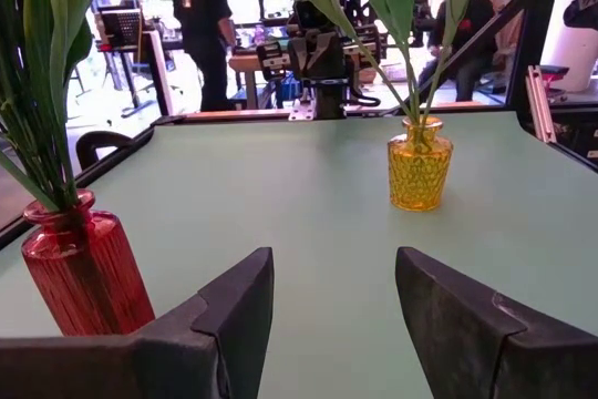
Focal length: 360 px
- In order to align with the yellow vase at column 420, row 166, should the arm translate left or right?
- right
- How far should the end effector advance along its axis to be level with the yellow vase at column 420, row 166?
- ~288 mm
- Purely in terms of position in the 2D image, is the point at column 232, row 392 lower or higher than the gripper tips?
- lower
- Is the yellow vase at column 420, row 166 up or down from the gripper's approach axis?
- down
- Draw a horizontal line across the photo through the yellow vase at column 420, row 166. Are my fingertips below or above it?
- below
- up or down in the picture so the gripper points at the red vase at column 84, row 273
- down
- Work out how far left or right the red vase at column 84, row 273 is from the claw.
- 132 mm left
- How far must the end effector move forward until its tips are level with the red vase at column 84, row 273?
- ~77 mm
